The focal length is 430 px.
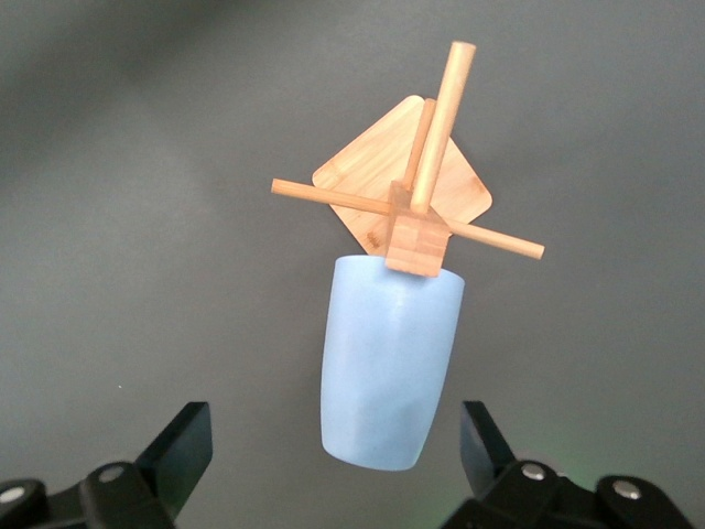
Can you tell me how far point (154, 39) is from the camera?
0.499m

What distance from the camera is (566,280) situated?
20.83 inches

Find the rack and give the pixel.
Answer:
[413, 193]

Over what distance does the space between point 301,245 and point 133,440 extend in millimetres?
399

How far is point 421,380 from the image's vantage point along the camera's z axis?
0.211 meters

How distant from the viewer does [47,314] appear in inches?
23.43

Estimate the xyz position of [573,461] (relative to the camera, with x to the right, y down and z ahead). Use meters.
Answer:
(0.302, 0.270, 0.586)

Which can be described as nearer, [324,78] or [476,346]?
[324,78]

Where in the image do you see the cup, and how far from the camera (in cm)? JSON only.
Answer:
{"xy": [391, 365], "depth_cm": 20.6}

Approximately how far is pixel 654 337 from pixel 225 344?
562 millimetres

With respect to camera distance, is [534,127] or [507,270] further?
[507,270]

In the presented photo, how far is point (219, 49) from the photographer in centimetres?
49.6

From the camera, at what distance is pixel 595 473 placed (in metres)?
0.587

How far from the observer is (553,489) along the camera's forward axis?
9.8cm

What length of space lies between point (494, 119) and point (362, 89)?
156 mm

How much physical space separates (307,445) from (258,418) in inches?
3.21

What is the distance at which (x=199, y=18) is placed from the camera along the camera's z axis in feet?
1.608

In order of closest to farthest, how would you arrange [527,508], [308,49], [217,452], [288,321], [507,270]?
[527,508] → [308,49] → [507,270] → [288,321] → [217,452]

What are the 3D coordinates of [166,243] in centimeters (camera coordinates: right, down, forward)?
(-24.7, -3.0, 55.6)
